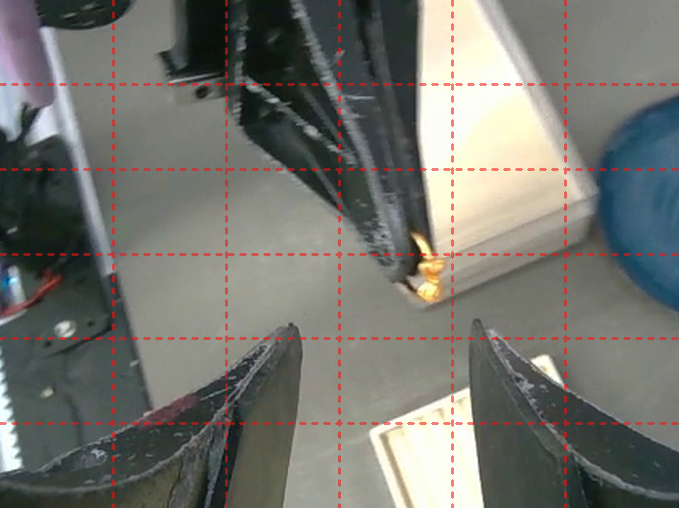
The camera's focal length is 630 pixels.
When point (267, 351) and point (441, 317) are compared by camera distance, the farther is point (441, 317).
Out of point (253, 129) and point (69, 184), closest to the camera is point (253, 129).
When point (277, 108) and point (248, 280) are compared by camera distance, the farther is point (248, 280).
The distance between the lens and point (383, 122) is 178mm.
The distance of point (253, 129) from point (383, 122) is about 56mm.
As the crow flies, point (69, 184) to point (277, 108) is 436mm.
